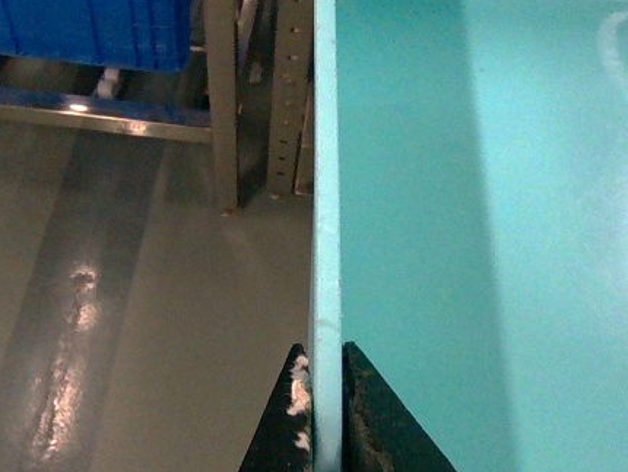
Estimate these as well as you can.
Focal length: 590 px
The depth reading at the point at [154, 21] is 32.9 inches.
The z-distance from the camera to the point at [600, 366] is 7.3 inches.
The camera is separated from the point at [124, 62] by 35.0 inches.
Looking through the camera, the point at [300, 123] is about 35.5 inches away.
